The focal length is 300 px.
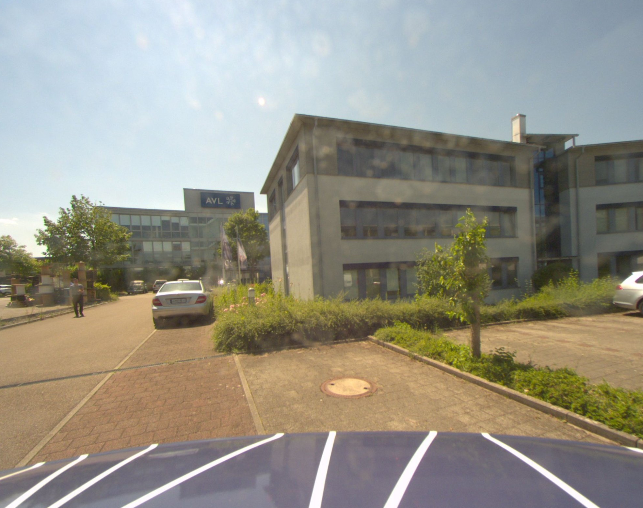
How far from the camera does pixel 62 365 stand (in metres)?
5.97

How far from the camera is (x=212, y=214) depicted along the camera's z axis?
1825 inches

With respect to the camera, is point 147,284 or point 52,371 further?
point 147,284

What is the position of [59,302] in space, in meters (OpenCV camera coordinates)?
(-19.06, 3.60, 22.25)

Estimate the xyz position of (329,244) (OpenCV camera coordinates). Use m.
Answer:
(0.43, -0.42, 14.81)

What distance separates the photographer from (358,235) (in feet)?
50.9

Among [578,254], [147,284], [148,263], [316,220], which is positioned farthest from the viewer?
[148,263]

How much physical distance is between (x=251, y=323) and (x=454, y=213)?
1513 cm

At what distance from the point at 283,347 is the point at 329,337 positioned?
1.01 metres

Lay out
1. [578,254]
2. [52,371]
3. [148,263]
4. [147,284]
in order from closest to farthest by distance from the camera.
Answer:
[52,371]
[578,254]
[147,284]
[148,263]

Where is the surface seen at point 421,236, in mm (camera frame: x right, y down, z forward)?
(5647, -925, 16643)

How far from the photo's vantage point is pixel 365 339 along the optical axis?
6668mm

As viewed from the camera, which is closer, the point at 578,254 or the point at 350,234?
the point at 350,234

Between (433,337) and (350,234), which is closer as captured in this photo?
(433,337)

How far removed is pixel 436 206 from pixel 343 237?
5.97 meters

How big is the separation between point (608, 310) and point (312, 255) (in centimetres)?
1159

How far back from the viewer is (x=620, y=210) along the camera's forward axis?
19442 mm

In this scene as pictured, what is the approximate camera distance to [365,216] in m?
15.8

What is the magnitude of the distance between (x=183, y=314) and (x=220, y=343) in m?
3.80

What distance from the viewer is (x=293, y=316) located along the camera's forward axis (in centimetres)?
683

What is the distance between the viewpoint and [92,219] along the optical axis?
31.1 meters

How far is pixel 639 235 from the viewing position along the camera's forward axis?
19.0 m

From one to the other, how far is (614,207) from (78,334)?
29.4 meters
